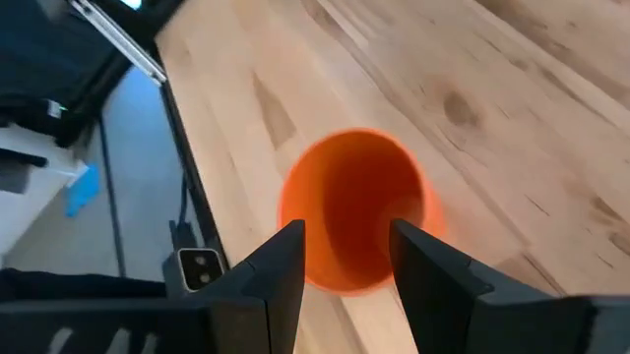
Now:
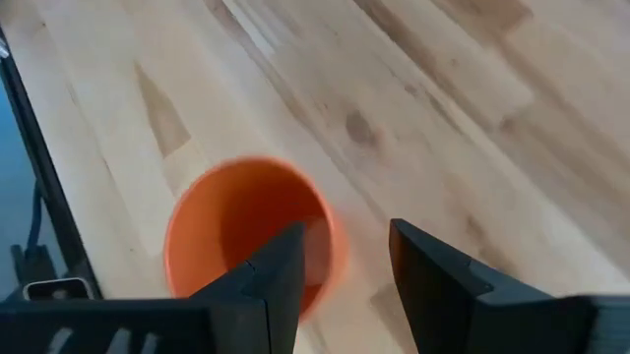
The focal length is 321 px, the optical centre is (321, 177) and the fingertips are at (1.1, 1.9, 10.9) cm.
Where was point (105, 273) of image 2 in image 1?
[230, 247]
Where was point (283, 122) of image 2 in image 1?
[380, 108]
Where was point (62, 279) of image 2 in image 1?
[201, 249]
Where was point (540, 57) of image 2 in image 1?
out of view
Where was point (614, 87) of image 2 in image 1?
out of view
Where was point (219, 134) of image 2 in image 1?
[320, 124]
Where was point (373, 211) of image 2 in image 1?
[475, 191]
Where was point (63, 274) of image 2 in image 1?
[201, 245]
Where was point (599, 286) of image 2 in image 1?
out of view
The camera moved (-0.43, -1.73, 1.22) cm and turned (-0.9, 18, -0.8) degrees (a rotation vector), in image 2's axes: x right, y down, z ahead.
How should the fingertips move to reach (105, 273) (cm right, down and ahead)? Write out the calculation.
In image 1: (230, 247)
Lens distortion: small
With the camera's turn undone = (230, 247) rotated by (0.9, -18, 0.8) degrees = (105, 250)
Parallax in y = 250 − 273 = -23 px
Pixels from centre = 250 − 177 = 73 px
Depth = (focal length × move down − pixels from centre × move ahead) / parallax = (321 × (-1.73) − 73 × 1.22) / (-23) = (-555.33 − 89.06) / (-23) = -644.39 / (-23) = 28.0 cm
Right of the camera ≈ -19.1 cm
Down from the camera ≈ 8.5 cm
Offset = (right, down, depth) − fingertips = (-19.1, 8.5, 28.0) − (1.1, 1.9, 10.9) = (-20.2, 6.6, 17.1) cm
Would closing now pinch that exact spot? no
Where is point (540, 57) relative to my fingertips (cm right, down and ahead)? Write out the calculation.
In image 1: out of view, so can't triangulate
Depth ≈ 22.7 cm
Right of the camera ≈ 15.8 cm
Down from the camera ≈ -8.7 cm
Offset = (right, down, depth) − fingertips = (15.8, -8.7, 22.7) − (1.1, 1.9, 10.9) = (14.7, -10.6, 11.8) cm
Would closing now pinch that exact spot? no
